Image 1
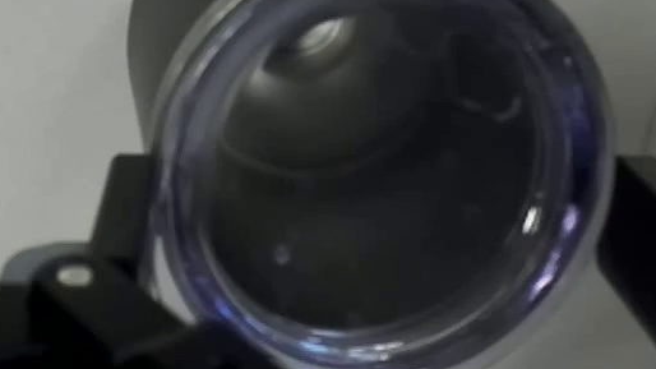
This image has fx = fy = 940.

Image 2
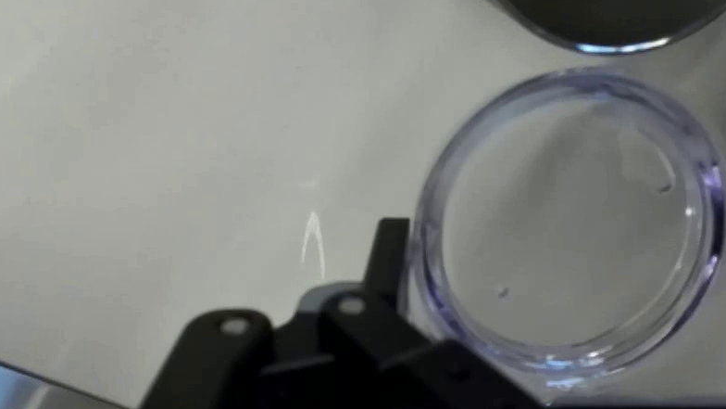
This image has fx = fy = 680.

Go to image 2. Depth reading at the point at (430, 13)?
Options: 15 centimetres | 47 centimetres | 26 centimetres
26 centimetres

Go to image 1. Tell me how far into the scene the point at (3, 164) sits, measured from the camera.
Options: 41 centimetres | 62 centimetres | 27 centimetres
27 centimetres

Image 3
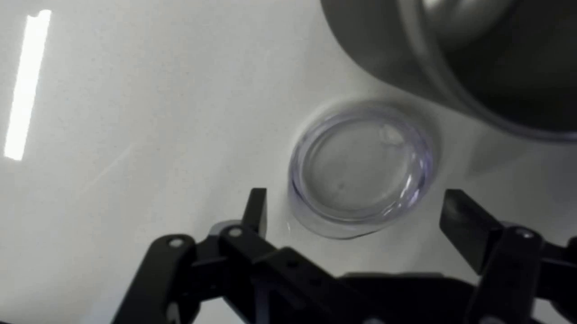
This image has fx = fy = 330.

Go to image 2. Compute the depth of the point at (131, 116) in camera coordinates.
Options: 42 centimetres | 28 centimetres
28 centimetres

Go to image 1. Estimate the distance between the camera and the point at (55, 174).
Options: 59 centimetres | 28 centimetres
28 centimetres

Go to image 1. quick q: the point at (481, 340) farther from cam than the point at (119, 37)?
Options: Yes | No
No

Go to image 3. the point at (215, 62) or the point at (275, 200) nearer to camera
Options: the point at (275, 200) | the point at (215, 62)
the point at (215, 62)

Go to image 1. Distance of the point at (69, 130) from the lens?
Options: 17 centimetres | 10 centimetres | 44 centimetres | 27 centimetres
27 centimetres

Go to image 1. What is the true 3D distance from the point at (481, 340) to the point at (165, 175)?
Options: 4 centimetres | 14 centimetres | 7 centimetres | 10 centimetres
7 centimetres

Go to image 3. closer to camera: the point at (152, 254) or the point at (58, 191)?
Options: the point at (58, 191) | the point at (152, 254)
the point at (152, 254)

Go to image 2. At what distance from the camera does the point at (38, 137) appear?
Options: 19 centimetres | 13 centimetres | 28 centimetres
28 centimetres

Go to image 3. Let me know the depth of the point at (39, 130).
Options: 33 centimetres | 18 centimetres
18 centimetres

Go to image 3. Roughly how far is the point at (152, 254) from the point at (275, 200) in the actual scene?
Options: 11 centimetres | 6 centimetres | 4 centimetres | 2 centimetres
11 centimetres

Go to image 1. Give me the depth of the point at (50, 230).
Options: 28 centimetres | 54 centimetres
28 centimetres

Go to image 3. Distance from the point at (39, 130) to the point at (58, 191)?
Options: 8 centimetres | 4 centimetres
4 centimetres

